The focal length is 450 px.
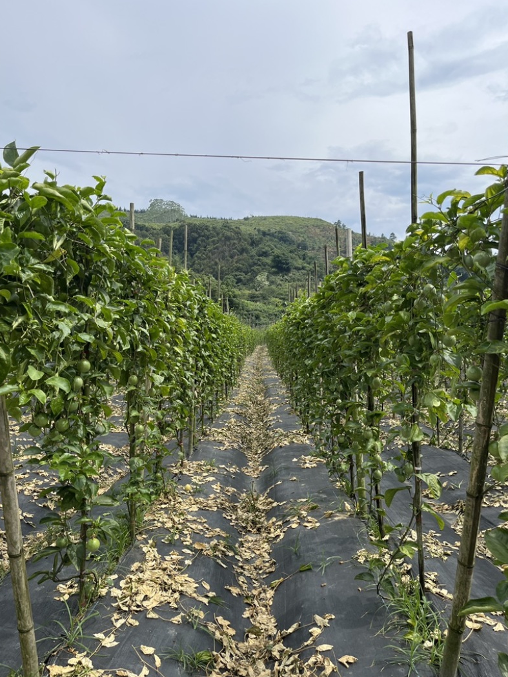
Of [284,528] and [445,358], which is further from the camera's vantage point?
[284,528]

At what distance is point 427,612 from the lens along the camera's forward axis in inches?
114

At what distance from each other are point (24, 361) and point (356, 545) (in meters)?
3.18

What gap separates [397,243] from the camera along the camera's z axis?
274cm

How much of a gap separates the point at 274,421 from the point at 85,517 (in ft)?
24.5

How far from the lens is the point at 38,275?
1.99 metres

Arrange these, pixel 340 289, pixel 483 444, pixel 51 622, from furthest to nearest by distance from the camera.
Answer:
pixel 340 289 > pixel 51 622 > pixel 483 444

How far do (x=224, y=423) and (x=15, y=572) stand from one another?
731cm

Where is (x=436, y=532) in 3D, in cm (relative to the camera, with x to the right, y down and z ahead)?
(184, 197, 457)

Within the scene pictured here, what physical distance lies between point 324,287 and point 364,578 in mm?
2841

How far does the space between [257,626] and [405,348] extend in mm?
2403

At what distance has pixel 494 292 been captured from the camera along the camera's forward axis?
5.99 feet

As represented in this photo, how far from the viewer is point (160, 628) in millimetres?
2945

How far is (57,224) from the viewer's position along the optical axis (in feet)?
7.07

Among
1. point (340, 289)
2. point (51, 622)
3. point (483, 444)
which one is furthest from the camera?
point (340, 289)

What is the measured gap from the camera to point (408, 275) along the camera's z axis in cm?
262

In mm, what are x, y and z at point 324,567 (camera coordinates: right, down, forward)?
(568, 1851, 3641)

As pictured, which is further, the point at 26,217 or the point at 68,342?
the point at 68,342

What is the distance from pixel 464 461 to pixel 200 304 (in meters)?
4.55

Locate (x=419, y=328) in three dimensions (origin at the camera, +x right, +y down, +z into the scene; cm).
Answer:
(93, -6, 253)

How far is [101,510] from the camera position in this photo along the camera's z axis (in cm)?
489

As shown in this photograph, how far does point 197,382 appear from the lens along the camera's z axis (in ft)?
22.6

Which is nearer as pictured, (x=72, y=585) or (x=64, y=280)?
(x=64, y=280)
